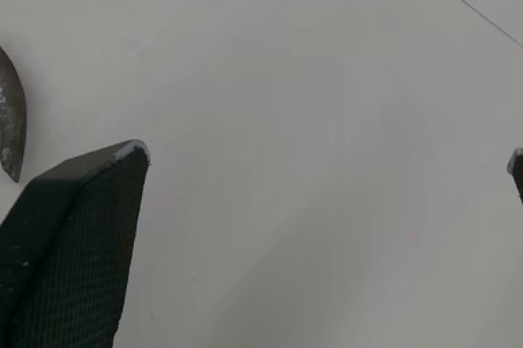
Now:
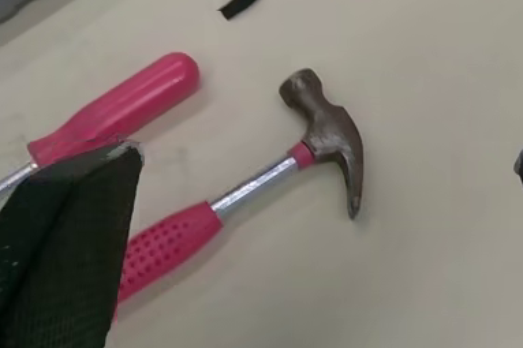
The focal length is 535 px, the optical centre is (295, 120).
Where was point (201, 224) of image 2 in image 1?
out of view
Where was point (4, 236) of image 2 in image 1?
on the gripper
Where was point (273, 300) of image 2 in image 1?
out of view
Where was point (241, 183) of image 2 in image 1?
out of view
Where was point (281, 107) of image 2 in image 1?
out of view
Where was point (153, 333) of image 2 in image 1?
out of view
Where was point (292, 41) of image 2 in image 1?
out of view
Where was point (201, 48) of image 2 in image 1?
out of view
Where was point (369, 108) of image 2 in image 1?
[41, 41]
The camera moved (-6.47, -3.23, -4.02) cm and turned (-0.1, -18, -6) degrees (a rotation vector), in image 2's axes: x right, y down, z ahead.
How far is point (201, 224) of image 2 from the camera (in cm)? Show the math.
Same point in image 1: out of view, so can't triangulate
Estimated depth ≈ 23.8 cm
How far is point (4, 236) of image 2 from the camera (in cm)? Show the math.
Same point in image 1: it moves with the camera, so can't triangulate
Estimated depth ≈ 6.4 cm
